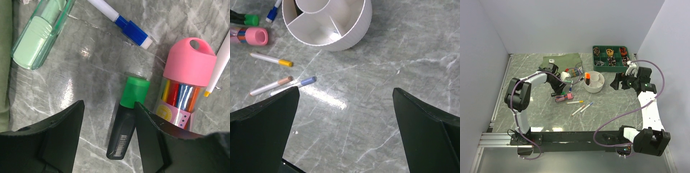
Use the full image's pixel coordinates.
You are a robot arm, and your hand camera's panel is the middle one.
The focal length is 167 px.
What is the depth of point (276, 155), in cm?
10.7
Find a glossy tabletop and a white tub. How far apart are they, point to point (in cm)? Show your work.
Glossy tabletop: pixel (432, 54), depth ≈ 30.4 cm
White tub: pixel (355, 33), depth ≈ 27.1 cm
Gap across the image ≈ 14.5 cm
Depth gap = 30.4 - 27.1 = 3.3 cm
Straight-line distance = √(gap across the image² + depth gap²) = √(14.5² + 3.3²) = 14.9 cm
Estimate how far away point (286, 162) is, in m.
0.384
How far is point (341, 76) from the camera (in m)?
0.353
